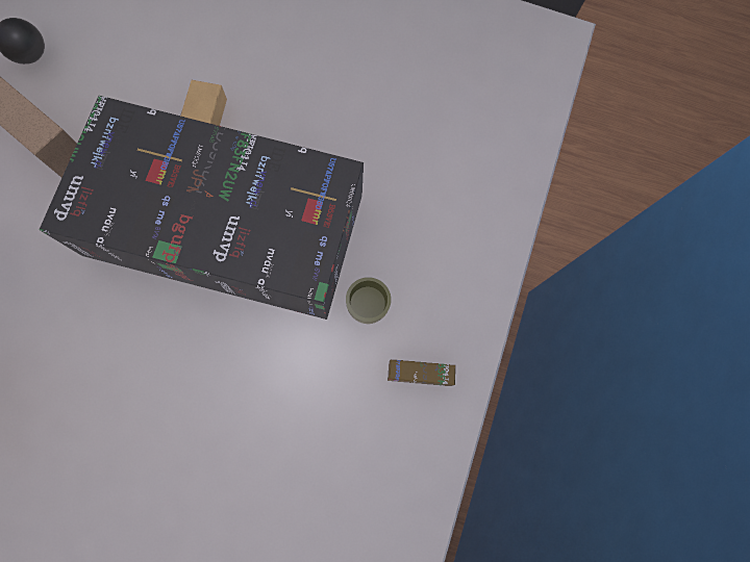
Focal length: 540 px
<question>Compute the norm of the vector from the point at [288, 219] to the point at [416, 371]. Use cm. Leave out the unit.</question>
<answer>16.1</answer>
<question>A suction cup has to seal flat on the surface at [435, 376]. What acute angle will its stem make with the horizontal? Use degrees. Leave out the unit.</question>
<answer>90</answer>
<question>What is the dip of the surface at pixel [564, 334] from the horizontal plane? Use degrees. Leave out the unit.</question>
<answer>90</answer>
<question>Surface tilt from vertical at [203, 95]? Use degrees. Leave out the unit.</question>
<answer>90</answer>
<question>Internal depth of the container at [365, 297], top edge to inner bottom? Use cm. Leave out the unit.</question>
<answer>1.8</answer>
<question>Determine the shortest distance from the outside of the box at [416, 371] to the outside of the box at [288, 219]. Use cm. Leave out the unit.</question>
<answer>6.5</answer>
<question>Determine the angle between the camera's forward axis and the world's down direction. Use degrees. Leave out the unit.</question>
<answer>15</answer>
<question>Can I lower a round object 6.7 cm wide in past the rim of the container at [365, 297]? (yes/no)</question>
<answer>no</answer>
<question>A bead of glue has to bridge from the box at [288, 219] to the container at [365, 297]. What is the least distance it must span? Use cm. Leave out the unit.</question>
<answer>1.2</answer>
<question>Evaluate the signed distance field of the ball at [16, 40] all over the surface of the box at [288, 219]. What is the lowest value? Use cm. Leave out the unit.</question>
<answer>11.6</answer>
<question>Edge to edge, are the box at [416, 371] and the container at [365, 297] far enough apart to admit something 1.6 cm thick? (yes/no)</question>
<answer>yes</answer>
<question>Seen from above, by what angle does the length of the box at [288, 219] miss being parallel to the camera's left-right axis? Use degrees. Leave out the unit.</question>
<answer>14</answer>
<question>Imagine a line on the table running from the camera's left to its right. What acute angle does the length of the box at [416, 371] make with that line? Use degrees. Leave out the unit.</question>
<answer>5</answer>
